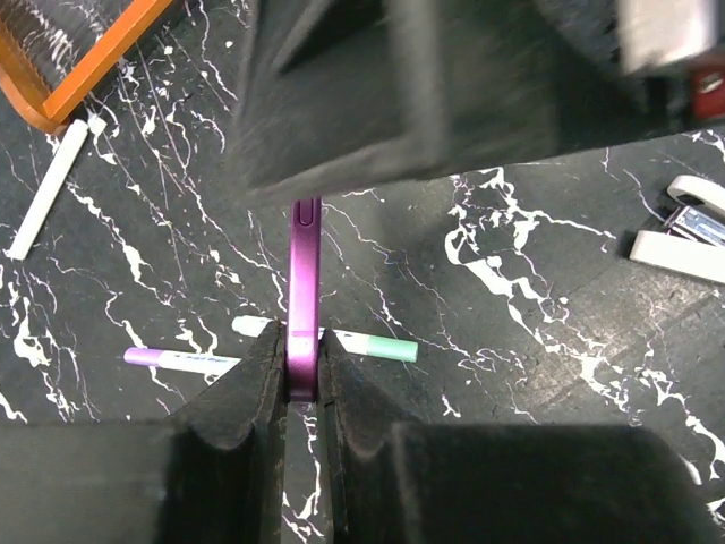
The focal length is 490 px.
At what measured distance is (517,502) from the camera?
33mm

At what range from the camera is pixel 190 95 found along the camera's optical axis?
1.106ft

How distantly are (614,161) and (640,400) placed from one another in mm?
132

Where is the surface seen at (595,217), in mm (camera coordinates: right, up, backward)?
(129, 31, -287)

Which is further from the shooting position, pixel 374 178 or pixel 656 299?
pixel 656 299

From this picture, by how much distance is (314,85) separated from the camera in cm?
8.1

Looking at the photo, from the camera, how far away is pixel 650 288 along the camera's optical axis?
0.926ft

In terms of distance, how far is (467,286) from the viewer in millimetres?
301

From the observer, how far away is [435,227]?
30.5 cm

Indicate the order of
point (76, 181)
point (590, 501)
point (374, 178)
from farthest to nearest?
point (76, 181) → point (374, 178) → point (590, 501)

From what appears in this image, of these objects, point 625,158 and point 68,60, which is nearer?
point 625,158

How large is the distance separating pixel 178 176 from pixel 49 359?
18.5cm

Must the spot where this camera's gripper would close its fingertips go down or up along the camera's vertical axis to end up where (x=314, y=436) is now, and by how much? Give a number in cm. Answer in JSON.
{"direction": "down", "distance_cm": 9.0}

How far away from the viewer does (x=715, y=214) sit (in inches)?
10.28

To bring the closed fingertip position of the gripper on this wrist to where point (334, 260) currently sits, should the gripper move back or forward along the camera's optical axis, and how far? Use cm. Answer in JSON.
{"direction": "forward", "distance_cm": 16.9}

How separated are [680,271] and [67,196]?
1.328 ft

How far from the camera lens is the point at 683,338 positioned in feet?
0.92

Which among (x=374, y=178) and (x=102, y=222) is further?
(x=102, y=222)

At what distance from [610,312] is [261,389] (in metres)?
0.25

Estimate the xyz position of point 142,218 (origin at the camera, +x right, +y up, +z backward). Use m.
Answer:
(-0.162, 0.040, -0.346)

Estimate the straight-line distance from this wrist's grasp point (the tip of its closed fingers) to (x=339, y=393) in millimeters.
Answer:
59

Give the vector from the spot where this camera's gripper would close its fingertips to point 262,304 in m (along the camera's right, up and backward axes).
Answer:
(-0.050, -0.003, -0.180)

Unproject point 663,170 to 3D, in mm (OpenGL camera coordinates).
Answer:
(161, 55, -281)

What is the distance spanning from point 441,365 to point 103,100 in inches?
12.23

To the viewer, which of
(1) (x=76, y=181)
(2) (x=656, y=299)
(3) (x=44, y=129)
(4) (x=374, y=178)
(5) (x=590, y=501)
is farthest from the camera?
(1) (x=76, y=181)

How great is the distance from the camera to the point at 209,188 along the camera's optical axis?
0.34m
